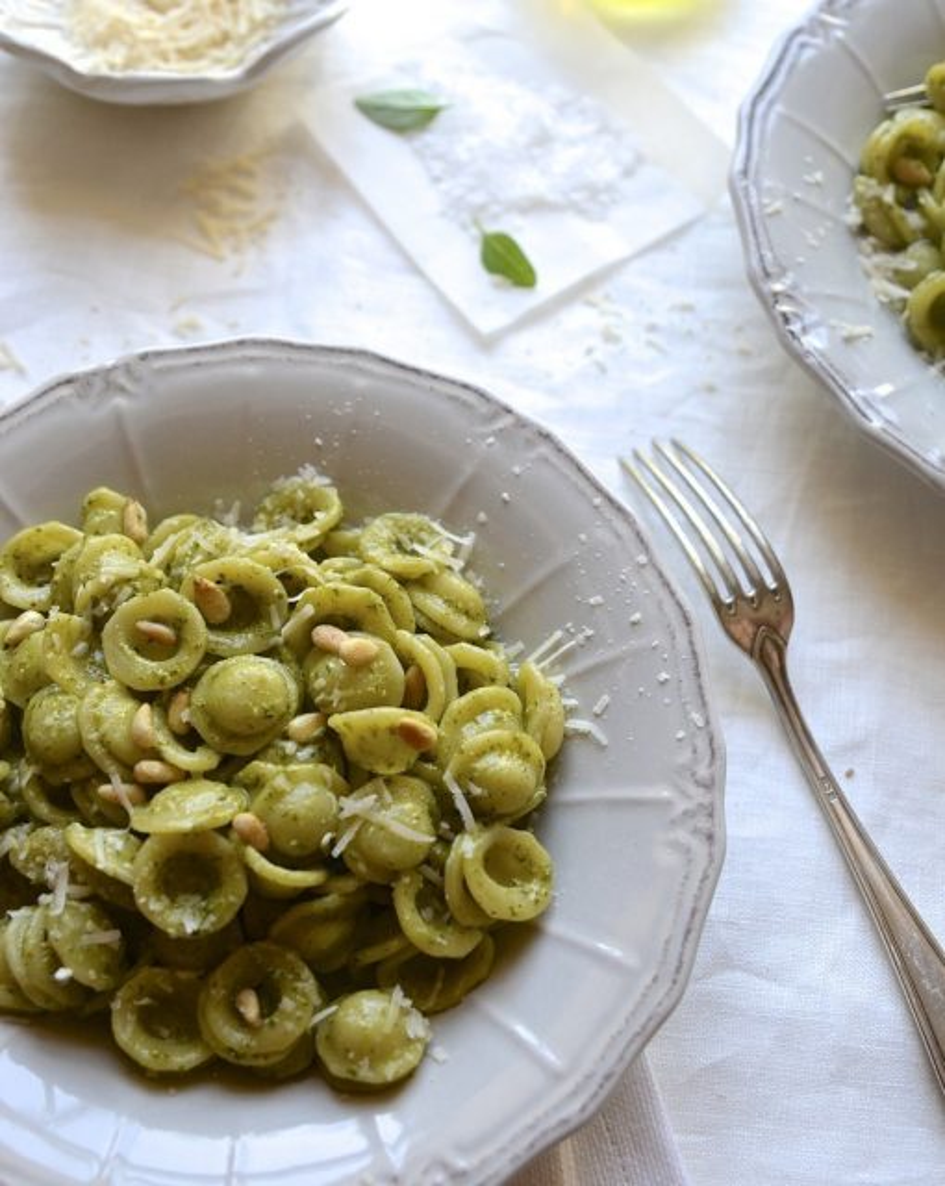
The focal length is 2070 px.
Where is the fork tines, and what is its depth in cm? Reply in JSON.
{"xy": [706, 523], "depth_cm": 58.1}
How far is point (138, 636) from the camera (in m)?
0.50
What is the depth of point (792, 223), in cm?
60.6
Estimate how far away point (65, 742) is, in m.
0.49
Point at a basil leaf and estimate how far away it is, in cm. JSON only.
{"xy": [401, 108], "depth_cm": 66.7}
